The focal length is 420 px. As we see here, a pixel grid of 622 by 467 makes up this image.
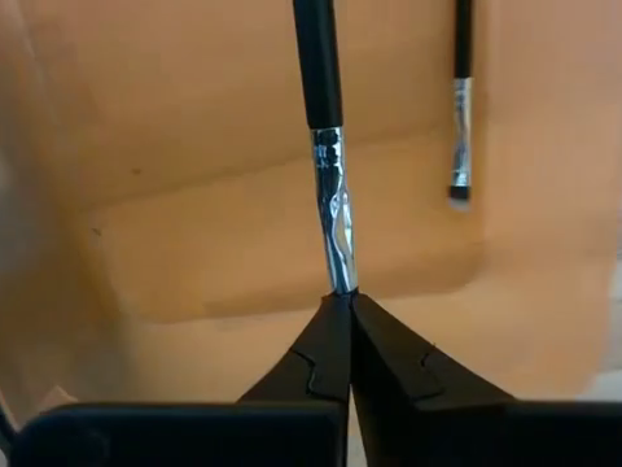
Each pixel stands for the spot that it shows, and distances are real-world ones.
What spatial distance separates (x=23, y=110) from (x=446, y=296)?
0.19 metres

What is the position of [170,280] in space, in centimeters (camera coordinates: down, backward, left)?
(2.2, -19.2, 6.5)

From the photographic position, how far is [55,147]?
16.8 centimetres

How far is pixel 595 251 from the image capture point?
18.5 centimetres

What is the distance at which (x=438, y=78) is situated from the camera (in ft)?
0.52

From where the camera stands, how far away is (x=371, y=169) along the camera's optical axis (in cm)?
17.2

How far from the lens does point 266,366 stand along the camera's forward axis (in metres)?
0.21

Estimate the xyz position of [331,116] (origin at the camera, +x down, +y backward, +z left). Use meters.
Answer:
(-0.028, -0.102, -0.005)

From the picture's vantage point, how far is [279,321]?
0.20 m

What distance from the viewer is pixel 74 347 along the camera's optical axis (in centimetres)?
18.4

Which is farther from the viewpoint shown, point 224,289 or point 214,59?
point 224,289

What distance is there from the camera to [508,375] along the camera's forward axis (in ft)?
0.69

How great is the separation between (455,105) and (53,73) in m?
0.15

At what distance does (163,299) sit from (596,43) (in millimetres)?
206

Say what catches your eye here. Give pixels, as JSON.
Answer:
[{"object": "dark-handled brush", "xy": [319, 91]}]

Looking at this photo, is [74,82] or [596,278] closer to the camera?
[74,82]

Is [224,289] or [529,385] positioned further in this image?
[529,385]

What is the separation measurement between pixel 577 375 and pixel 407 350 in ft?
0.62
